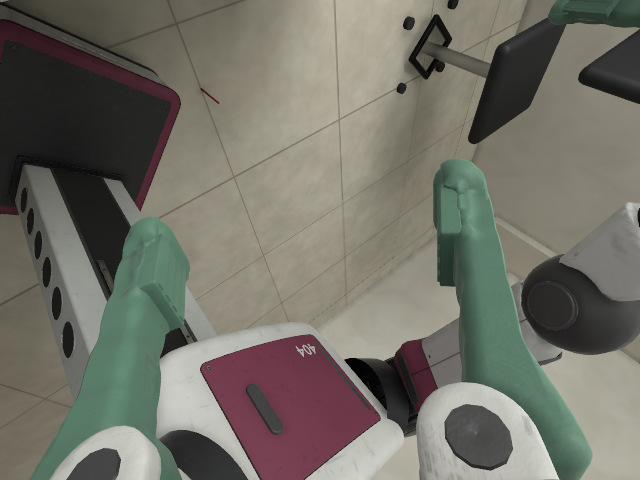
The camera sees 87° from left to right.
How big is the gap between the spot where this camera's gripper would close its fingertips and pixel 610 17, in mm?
248

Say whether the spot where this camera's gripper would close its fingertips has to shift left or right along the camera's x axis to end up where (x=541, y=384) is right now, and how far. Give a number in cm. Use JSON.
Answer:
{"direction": "right", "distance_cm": 4.5}

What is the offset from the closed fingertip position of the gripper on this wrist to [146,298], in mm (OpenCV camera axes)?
(-46, 26, -32)

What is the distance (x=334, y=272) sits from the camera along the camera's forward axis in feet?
8.74

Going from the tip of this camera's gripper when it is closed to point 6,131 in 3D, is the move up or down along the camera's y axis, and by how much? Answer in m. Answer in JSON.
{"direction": "up", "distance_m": 0.219}

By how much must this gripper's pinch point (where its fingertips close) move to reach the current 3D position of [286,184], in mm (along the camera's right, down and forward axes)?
(-162, -272, 1571)

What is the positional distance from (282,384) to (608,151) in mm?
2715

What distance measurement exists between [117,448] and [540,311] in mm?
318

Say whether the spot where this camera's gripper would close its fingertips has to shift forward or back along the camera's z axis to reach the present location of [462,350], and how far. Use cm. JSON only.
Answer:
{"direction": "back", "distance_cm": 5.9}

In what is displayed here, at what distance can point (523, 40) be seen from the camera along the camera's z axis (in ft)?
4.12

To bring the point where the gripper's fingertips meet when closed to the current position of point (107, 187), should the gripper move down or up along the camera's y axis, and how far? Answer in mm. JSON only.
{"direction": "up", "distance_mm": 122}

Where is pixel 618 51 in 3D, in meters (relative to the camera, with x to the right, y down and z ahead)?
(0.987, -0.623, 1.116)

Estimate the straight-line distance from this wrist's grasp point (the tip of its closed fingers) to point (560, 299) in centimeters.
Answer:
24.9

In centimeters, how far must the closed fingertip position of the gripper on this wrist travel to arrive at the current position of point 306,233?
195.1

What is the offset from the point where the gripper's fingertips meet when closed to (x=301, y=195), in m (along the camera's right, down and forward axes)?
(-0.093, -0.233, 1.698)

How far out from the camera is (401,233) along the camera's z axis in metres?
3.05

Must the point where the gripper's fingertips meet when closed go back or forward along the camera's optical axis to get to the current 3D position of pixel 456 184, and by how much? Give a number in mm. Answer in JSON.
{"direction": "back", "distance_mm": 25}

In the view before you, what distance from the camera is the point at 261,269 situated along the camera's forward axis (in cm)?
201.4

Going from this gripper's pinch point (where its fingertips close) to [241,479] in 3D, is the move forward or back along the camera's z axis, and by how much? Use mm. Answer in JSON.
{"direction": "forward", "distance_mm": 111}

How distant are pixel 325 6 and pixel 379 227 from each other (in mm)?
1685
